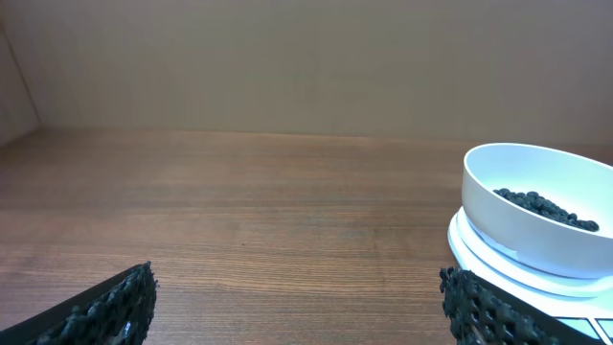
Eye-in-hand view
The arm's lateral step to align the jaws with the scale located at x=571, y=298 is 229mm to the right.
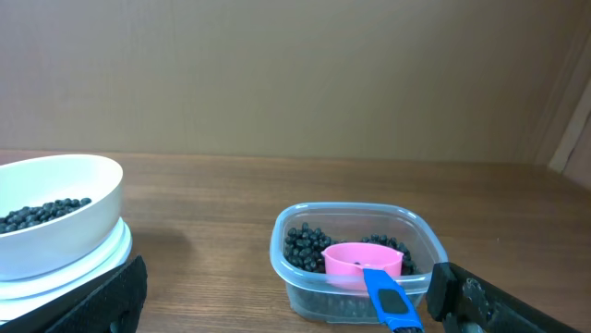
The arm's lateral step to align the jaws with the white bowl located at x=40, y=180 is 307mm to the left.
